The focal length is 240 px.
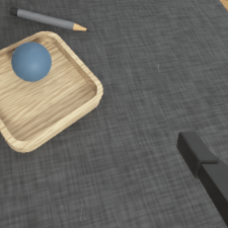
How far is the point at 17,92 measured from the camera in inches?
13.07

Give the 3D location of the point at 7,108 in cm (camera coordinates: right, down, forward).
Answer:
(-14.6, -0.6, 31.9)

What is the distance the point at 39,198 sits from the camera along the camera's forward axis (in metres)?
0.29

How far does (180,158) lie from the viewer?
0.36m

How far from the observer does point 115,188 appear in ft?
1.05

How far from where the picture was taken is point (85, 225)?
0.30 meters

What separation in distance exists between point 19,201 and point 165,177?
18.5cm

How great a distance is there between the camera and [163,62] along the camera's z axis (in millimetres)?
427

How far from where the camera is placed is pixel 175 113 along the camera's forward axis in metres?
0.39

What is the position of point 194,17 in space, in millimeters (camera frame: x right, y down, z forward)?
(157, -192, 496)

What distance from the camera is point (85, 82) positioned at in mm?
368

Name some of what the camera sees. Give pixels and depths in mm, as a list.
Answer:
- tray (37, 97): 337 mm
- ball (31, 62): 300 mm
- marker (46, 19): 387 mm
